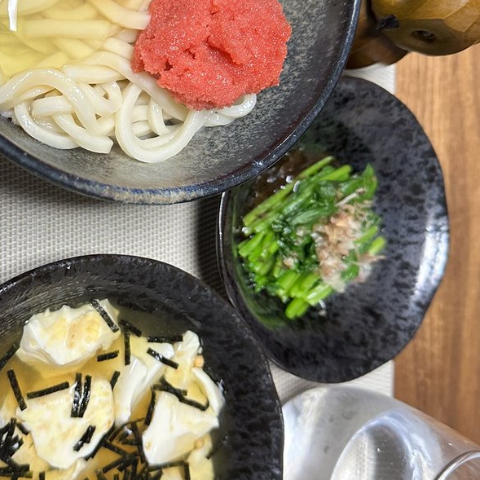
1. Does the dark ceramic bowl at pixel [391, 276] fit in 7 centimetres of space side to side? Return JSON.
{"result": false}
